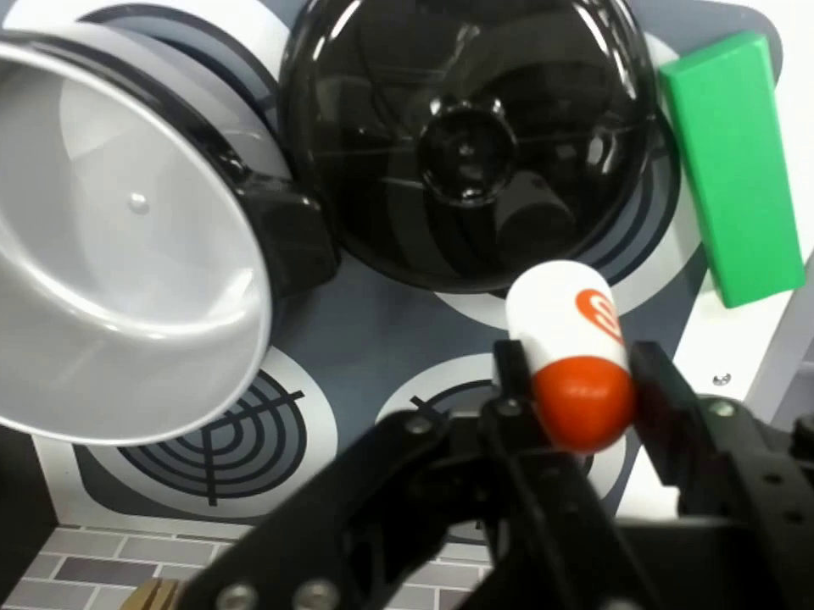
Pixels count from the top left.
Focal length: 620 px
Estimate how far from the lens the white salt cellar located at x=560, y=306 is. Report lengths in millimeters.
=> 176 millimeters
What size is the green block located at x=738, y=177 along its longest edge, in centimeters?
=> 9.1 centimeters
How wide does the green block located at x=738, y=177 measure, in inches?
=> 1.2 inches
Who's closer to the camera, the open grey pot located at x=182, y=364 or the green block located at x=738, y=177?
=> the green block
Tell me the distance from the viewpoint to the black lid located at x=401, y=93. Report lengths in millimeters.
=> 194 millimeters
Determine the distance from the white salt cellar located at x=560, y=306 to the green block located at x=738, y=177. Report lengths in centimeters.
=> 8.0 centimeters
